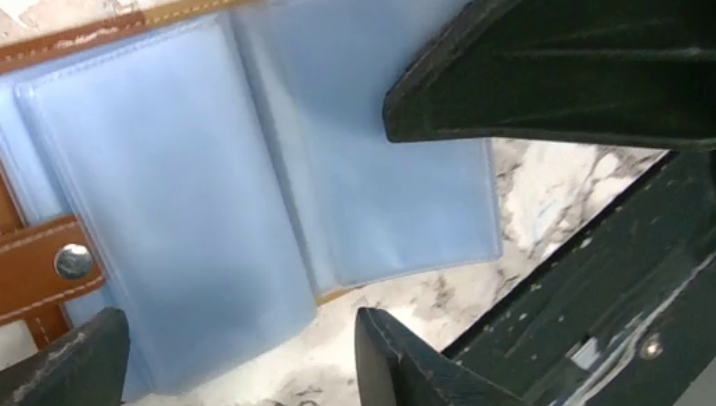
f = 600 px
The camera's distance to pixel (687, 230) comes out to 32.8 cm.
Of pixel (579, 137) and pixel (348, 351), the one in front from the camera's view is pixel (579, 137).
In camera coordinates, pixel (169, 69) has a depth of 15.2 cm.
The camera's distance to pixel (543, 324) comes out to 27.6 cm.
In camera coordinates, pixel (536, 261) has a depth of 26.8 cm.
Pixel (578, 277) lies at roughly 28.6 cm from the camera.
